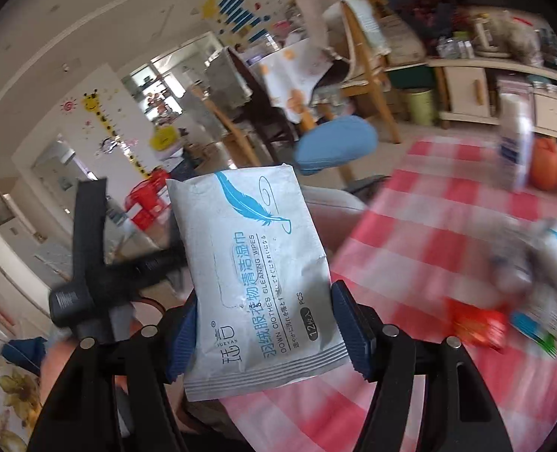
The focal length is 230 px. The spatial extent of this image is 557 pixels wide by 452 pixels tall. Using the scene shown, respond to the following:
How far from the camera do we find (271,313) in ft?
0.35

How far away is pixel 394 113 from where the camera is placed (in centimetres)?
139.1

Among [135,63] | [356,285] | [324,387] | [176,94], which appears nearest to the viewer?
[324,387]

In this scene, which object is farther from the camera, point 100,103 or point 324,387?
point 100,103

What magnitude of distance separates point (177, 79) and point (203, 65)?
720 mm

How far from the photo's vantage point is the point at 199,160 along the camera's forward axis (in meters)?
3.21

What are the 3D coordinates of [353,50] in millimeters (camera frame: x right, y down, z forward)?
(399, -905, 884)

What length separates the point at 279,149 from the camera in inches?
75.64

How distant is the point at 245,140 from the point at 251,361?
1694 millimetres

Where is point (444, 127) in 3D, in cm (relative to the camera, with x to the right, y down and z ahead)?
(102.4, -59.7, 103.6)

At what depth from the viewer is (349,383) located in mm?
179

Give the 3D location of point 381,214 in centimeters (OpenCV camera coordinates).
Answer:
(15.3, -1.7, 31.6)

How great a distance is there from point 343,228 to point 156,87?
4.35 meters

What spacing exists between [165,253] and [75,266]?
0.225 feet

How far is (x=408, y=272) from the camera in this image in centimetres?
23.4

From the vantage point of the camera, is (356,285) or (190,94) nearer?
(356,285)

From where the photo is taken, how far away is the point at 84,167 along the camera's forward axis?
2.17 m

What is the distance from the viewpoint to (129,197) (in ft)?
8.23

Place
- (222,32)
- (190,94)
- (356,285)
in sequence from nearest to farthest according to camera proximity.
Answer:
(356,285) → (190,94) → (222,32)

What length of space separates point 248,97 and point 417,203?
1.14 m

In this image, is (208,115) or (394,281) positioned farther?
(208,115)

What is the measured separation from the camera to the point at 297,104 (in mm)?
1158

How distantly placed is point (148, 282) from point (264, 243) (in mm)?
85
